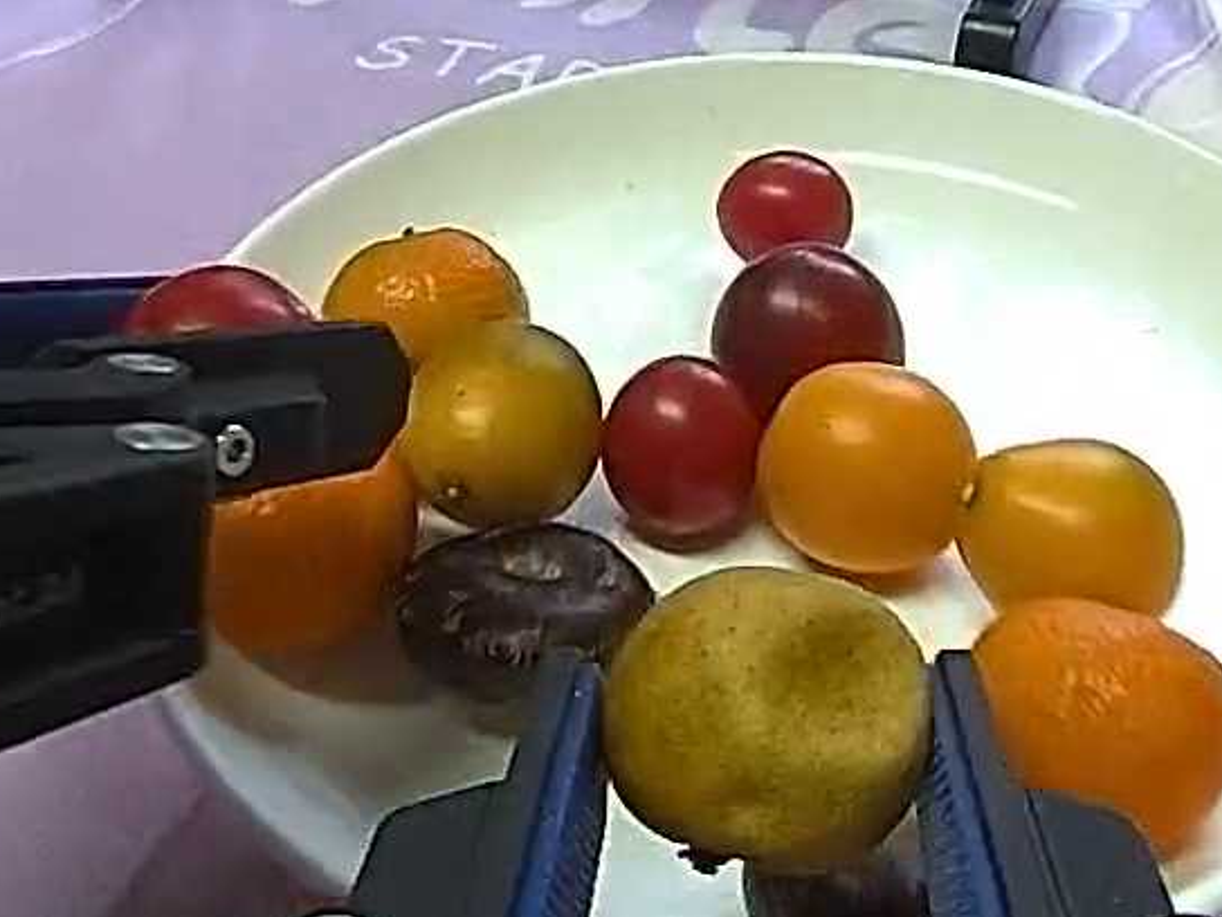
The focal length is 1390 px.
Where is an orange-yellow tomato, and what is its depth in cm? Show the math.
Pixel: (1061, 520)
Edge pixels: (963, 520), (1180, 529)
Span in the image = √((1180 − 963)² + (529 − 520)²) = 217 px
Real span ≈ 3.7 cm
Depth = focal length × real span / span in the image = 1390 × 3.7 / 217 = 23.7 cm
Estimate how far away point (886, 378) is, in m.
0.243
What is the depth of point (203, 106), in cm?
40.4
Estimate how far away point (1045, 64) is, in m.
0.412
